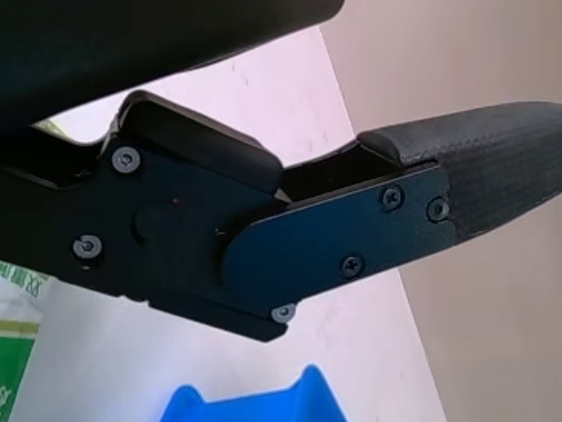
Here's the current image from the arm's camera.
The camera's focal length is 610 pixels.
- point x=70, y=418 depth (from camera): 8.5 inches
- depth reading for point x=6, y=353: 6.5 inches
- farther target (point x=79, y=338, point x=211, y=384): point x=211, y=384
